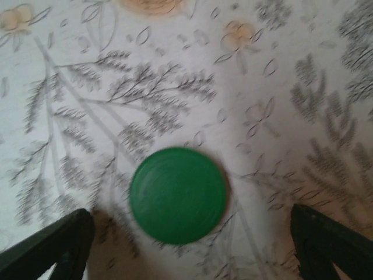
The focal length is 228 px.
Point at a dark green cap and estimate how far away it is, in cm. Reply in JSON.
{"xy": [177, 195], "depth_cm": 9.7}
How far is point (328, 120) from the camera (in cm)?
10.7
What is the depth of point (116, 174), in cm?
10.0
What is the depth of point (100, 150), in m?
0.101
